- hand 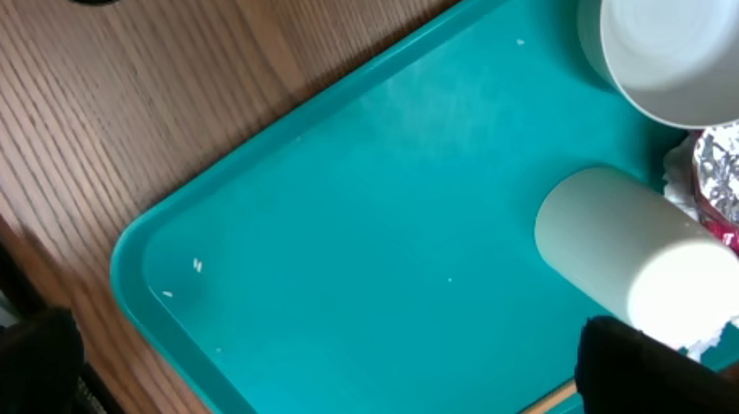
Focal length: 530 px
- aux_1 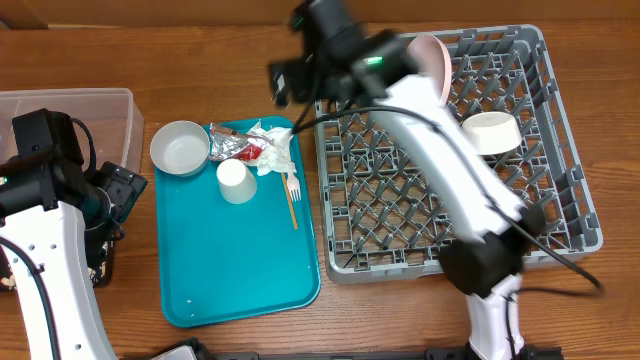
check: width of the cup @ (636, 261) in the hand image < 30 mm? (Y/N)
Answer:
N.
